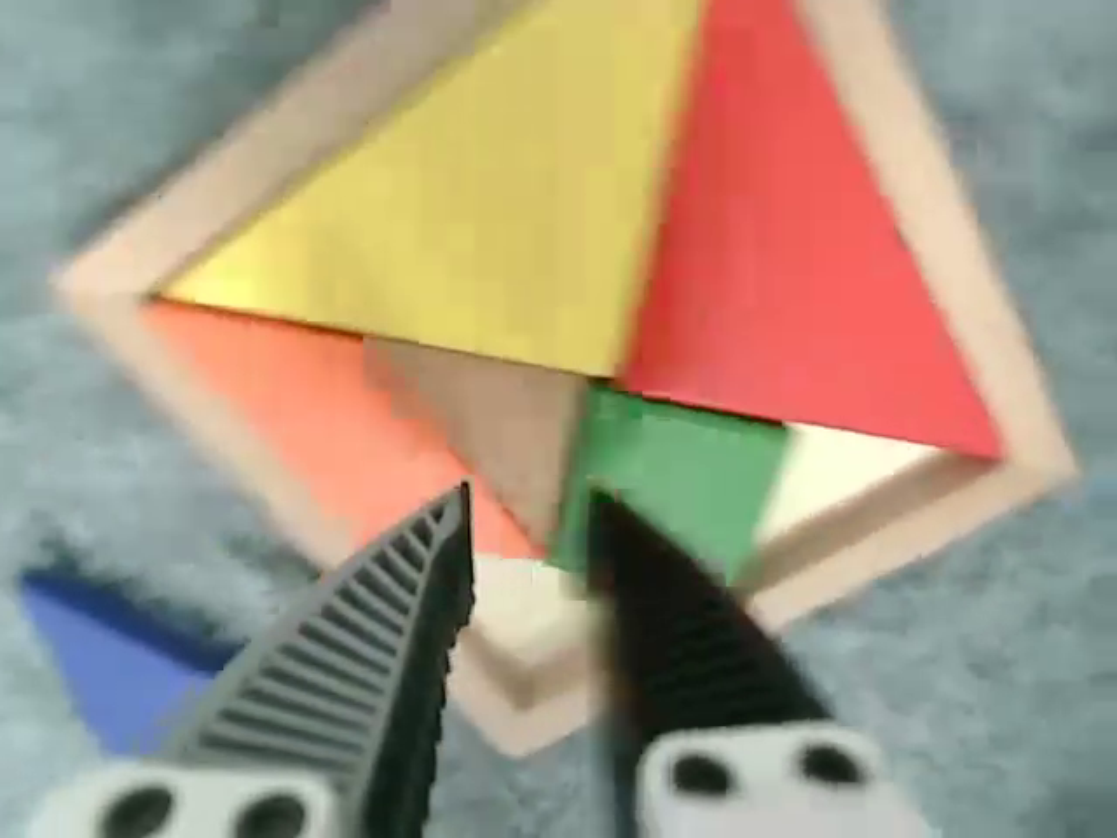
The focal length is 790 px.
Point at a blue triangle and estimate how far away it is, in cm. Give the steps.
Location: (133, 673)
Opposite edges: (82, 720), (134, 605)
Apparent size = √((134 - 82)² + (720 - 605)²) = 126 px
Real size ≈ 2.6 cm
Depth = focal length × real size / apparent size = 790 × 2.6 / 126 = 16.3 cm
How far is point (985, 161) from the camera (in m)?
0.121
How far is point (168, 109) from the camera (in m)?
0.115
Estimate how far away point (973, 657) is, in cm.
16.6
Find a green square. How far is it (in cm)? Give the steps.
Location: (692, 470)
Opposite edges: (569, 475), (760, 516)
Apparent size = √((760 - 569)² + (516 - 475)²) = 195 px
Real size ≈ 3.5 cm
Depth = focal length × real size / apparent size = 790 × 3.5 / 195 = 14.2 cm
